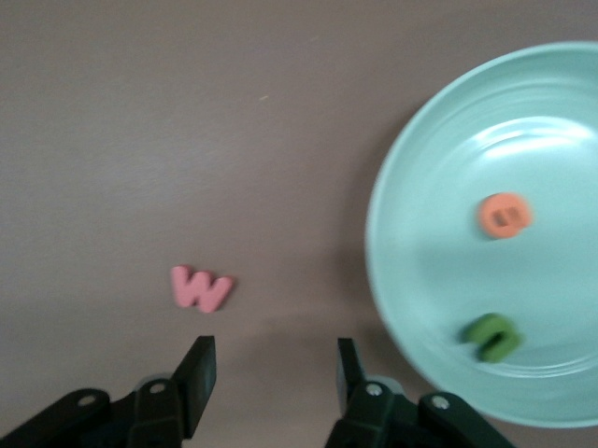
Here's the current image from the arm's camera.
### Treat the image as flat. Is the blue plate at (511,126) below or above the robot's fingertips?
above

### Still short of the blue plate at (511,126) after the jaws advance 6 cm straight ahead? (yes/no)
no

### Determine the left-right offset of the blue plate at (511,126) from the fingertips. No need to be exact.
right by 13 cm

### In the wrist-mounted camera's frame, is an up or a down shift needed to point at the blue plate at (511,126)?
up

